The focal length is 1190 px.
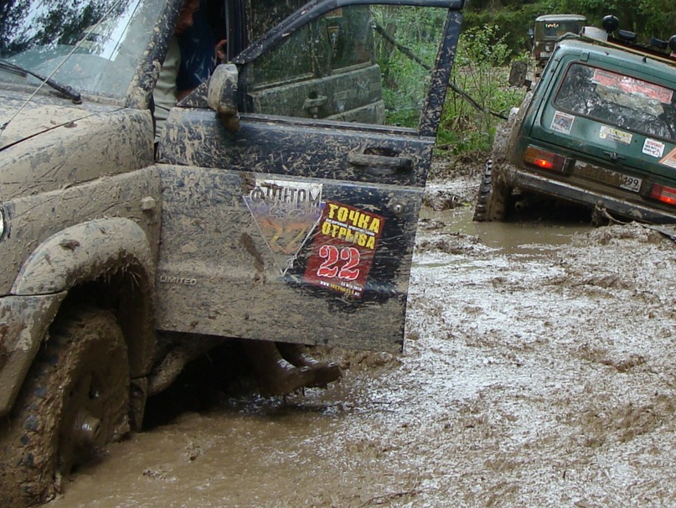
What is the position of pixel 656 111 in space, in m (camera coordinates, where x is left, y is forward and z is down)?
(-2.91, 10.63, -1.30)

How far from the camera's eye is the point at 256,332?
4.75m

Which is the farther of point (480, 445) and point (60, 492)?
point (480, 445)

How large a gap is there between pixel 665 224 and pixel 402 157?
6427 millimetres

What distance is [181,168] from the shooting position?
463cm

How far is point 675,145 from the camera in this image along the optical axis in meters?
10.6

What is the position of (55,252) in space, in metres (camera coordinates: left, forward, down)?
(0.87, 3.92, -0.01)

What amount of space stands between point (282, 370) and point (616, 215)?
5.90 m

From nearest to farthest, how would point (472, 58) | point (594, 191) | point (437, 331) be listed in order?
point (437, 331)
point (594, 191)
point (472, 58)

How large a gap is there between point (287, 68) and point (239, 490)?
1681 millimetres

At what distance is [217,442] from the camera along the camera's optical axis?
4897mm

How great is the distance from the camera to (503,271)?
9074mm

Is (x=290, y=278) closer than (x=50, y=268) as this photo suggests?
No

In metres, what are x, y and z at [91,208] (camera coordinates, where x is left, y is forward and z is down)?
(0.81, 4.16, -0.16)

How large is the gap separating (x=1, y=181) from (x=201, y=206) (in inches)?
39.7

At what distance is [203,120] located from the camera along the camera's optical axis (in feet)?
15.2

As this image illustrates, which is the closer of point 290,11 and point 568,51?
point 290,11

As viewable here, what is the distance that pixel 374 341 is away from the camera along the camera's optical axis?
4762 millimetres

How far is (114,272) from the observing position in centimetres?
423

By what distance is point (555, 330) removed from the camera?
7.14 metres

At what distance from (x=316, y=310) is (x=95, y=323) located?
2.89ft

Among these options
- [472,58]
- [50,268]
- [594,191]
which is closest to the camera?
[50,268]

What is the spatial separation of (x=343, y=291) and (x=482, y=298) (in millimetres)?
3534
